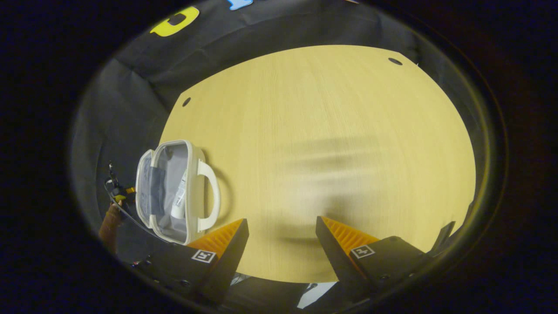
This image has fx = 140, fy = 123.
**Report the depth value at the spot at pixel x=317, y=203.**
210 millimeters.

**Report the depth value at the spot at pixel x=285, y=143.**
258 millimeters.

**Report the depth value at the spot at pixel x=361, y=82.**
250 millimeters.

